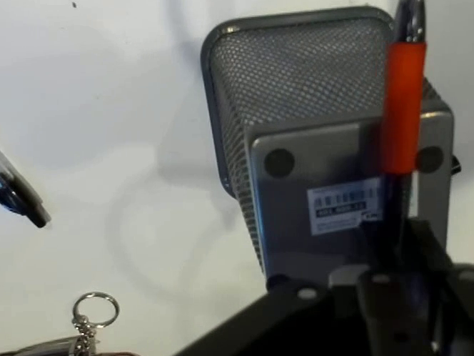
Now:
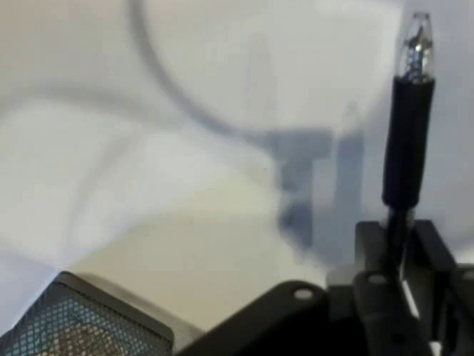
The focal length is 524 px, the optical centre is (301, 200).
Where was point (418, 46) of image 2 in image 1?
moved
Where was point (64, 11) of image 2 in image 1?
out of view
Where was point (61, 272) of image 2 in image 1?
out of view
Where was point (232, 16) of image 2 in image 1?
out of view
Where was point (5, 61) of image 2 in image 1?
out of view
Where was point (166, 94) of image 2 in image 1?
out of view
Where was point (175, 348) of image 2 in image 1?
out of view
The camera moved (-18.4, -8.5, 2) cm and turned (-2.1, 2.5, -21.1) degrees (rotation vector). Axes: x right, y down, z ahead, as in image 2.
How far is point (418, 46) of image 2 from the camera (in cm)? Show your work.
Match in image 1: it moved, so can't triangulate
Depth by eye ~ 14.0 cm
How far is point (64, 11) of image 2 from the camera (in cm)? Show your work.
Match in image 1: out of view, so can't triangulate
Depth by eye ~ 19.2 cm
